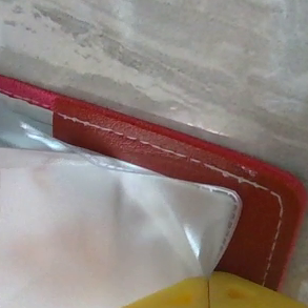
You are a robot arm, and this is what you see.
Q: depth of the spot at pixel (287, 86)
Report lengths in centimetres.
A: 6.9
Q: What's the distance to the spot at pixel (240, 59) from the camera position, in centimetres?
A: 7.1
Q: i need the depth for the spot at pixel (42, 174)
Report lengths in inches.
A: 3.7
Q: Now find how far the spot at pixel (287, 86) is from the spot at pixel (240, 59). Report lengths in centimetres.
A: 1.0
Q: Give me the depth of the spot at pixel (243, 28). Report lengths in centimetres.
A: 6.8
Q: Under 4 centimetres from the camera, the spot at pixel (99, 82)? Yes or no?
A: No.
